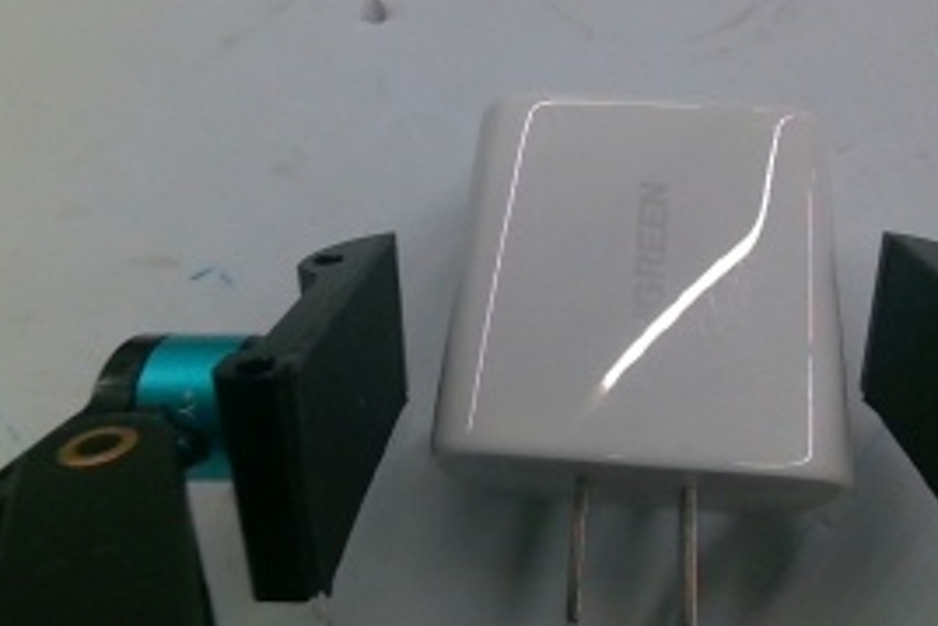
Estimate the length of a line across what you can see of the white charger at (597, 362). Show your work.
Real size ≈ 4.5 cm
Edges: (446, 355), (841, 374)
Apparent size = √((841 − 446)² + (374 − 355)²) = 395 px
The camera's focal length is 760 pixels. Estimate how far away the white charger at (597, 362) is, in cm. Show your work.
Depth = focal length × real size / apparent size = 760 × 4.5 / 395 = 8.7 cm
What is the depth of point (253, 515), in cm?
6.9
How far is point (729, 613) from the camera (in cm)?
9.9
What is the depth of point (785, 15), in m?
0.142
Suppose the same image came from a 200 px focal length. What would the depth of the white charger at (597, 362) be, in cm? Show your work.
Depth = focal length × real size / apparent size = 200 × 4.5 / 395 = 2.3 cm
